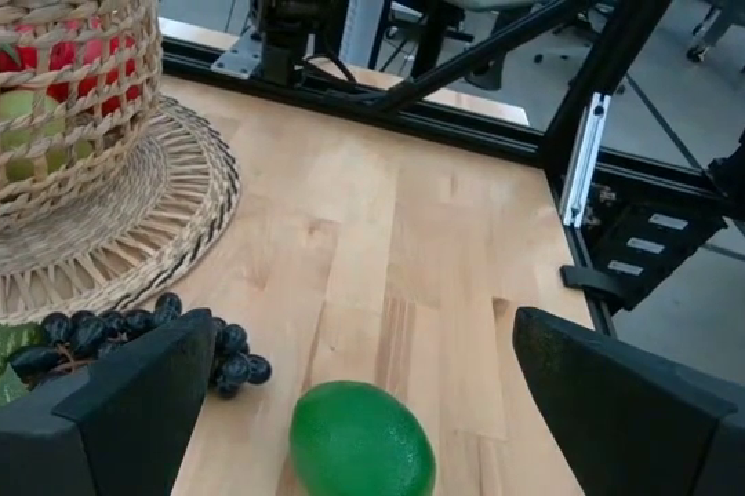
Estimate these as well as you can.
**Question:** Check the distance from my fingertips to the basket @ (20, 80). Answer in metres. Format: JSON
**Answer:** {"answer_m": 0.233}

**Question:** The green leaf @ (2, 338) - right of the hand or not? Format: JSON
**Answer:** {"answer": false}

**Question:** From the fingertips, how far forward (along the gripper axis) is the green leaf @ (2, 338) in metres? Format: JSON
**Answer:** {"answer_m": 0.106}

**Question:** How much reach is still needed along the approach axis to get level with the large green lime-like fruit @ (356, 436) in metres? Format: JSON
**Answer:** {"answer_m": 0.078}

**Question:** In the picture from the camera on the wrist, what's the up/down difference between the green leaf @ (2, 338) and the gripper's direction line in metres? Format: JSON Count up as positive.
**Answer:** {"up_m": -0.066}

